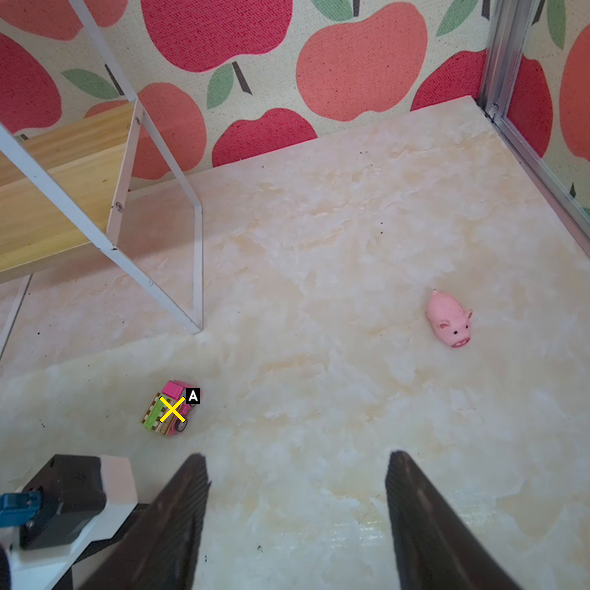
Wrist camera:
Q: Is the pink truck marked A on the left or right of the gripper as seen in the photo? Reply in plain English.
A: With respect to the fingers, the pink truck marked A is located on the left.
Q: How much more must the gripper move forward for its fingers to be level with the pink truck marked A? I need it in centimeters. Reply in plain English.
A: For the fingertips to be even with the pink truck marked A, the arm must advance 16.2 centimetres.
